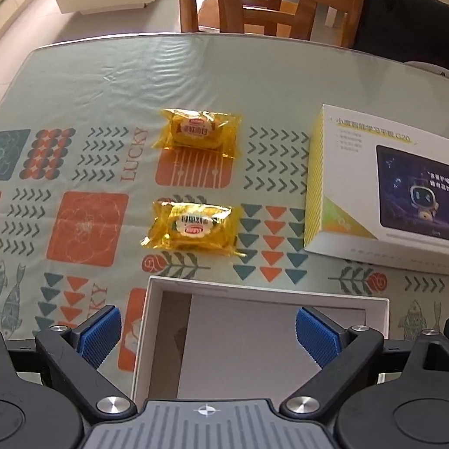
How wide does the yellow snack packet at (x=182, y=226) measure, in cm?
Approx. 5.4cm.
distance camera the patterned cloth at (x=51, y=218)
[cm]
Approx. 41.3cm.
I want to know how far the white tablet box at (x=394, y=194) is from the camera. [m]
Approx. 0.326m.
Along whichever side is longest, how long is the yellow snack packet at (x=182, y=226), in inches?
Approx. 3.8in.
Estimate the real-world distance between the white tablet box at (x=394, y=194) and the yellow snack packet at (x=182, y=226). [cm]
Approx. 24.6cm.
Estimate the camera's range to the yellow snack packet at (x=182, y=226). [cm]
Approx. 35.8cm.
